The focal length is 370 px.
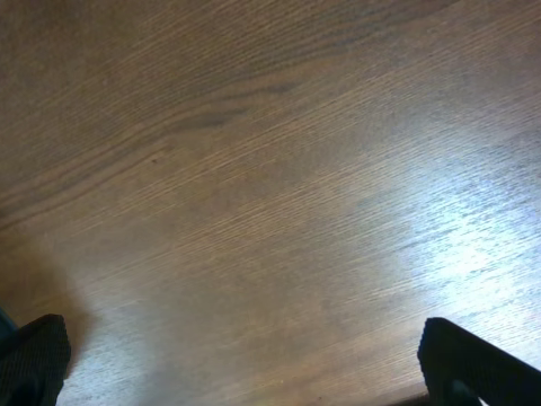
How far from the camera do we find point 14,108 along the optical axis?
25.5cm

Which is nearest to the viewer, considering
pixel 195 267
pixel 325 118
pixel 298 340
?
pixel 325 118

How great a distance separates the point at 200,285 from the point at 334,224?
4.88 inches

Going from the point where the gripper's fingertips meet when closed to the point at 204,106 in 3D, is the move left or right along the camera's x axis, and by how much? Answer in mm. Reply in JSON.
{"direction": "left", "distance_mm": 40}

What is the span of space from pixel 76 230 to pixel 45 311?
9.3 cm

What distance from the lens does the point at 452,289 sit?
315 millimetres

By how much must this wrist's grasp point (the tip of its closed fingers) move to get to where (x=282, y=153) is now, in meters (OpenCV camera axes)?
(0.016, -0.071, 0.177)

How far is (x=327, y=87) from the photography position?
256 mm

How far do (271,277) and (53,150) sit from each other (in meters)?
0.200

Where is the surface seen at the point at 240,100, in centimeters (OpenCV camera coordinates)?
(-2.1, -7.2, 25.7)

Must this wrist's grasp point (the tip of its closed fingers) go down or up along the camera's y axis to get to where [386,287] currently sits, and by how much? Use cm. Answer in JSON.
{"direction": "down", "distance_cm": 3.6}

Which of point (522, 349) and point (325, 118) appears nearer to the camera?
point (325, 118)

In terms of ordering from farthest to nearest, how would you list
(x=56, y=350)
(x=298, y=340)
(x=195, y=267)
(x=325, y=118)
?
(x=298, y=340)
(x=195, y=267)
(x=325, y=118)
(x=56, y=350)

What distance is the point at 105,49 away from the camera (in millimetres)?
243

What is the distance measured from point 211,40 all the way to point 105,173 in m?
0.127

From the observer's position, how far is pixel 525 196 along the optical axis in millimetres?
287

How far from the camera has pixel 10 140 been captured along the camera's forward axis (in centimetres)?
26.3

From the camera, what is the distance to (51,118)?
0.258 m

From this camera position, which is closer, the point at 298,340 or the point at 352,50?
the point at 352,50

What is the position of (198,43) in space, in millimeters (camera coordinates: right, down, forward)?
(-49, -108, 243)

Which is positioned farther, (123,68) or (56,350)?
(123,68)

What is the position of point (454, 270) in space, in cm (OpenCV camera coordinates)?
(15.0, 5.5, 30.9)

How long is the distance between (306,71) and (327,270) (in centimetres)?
15.7

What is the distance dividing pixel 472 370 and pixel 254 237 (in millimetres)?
225

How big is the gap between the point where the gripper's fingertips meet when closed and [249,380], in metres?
0.289

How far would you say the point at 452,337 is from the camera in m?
0.084

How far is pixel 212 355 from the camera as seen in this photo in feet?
1.108
